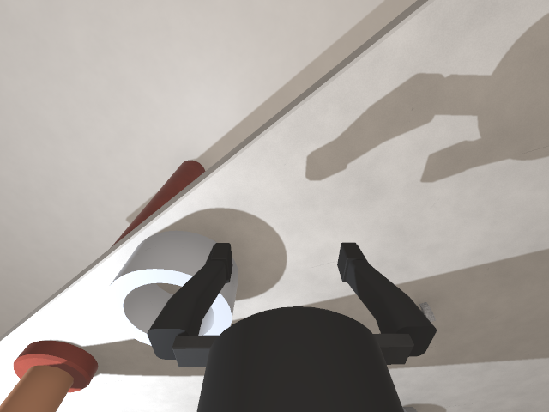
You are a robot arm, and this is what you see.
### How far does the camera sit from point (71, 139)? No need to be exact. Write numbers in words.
eighty-two centimetres

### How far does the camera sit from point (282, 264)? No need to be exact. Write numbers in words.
twenty-five centimetres

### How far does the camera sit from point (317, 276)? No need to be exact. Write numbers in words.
twenty-six centimetres

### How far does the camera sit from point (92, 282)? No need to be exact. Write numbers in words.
twenty-seven centimetres

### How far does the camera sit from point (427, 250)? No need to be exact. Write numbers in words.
twenty-four centimetres

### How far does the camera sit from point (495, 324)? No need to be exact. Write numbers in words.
thirty centimetres

